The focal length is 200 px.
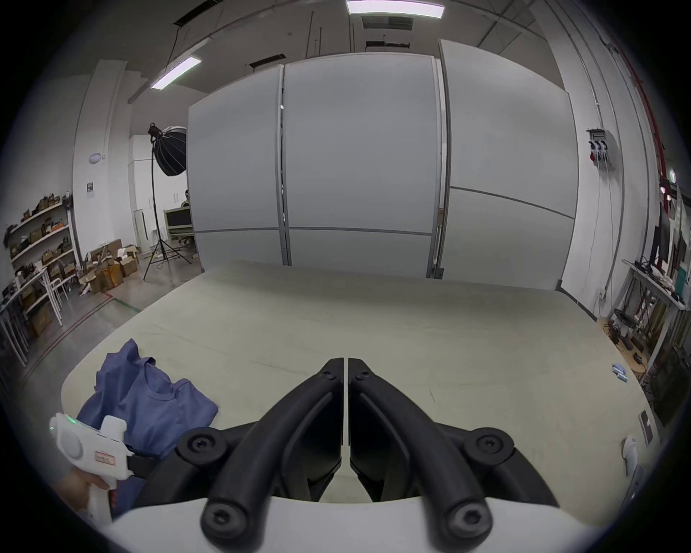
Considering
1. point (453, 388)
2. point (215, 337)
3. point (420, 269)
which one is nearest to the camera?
point (453, 388)

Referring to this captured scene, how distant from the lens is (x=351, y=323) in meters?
0.595

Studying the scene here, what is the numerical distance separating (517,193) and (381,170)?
913 millimetres

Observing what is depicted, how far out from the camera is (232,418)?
29.8 cm

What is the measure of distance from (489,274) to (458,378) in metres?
1.108

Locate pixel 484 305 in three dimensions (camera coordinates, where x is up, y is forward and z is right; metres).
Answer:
(-0.110, 0.660, 0.532)

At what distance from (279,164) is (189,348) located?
1.178 m

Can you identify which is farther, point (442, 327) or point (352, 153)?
point (352, 153)

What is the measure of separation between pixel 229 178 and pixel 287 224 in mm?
607

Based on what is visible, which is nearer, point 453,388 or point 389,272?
point 453,388

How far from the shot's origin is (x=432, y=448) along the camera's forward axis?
0.049 metres

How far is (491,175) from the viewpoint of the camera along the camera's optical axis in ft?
3.081

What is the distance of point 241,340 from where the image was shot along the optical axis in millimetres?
503

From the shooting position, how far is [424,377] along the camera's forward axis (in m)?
0.403

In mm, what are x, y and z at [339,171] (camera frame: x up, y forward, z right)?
(635, 1135, -36)

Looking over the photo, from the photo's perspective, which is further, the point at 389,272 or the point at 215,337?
the point at 389,272

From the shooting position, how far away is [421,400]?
34.9cm

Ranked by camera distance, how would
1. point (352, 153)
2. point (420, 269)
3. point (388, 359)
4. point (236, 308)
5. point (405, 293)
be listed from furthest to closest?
point (420, 269) → point (352, 153) → point (405, 293) → point (236, 308) → point (388, 359)

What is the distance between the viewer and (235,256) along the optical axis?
1506mm

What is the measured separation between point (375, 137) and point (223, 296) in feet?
3.760

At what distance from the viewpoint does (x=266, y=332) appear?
542 millimetres

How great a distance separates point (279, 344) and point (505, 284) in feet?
4.902

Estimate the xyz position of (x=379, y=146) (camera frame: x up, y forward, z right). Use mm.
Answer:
(761, 1032, 199)
